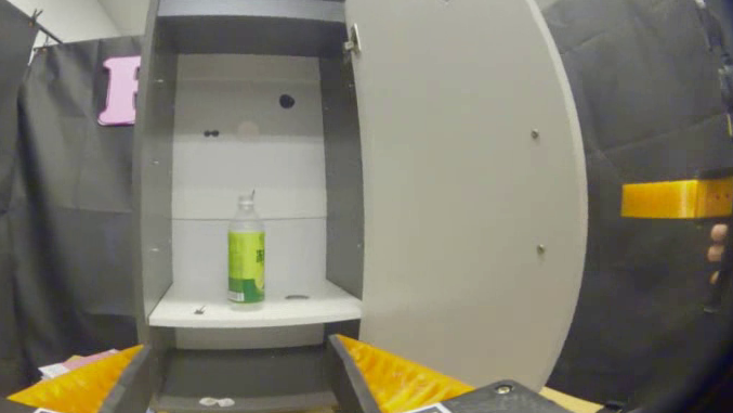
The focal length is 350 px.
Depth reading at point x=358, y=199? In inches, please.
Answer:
The camera is 24.8 inches from point x=358, y=199.
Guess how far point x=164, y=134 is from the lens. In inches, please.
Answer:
Looks like 22.3 inches.
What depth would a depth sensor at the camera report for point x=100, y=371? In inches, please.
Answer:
Somewhere near 3.6 inches.
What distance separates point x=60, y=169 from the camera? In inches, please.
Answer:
32.9 inches or so.
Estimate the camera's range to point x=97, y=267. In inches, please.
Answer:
It's about 33.6 inches away.
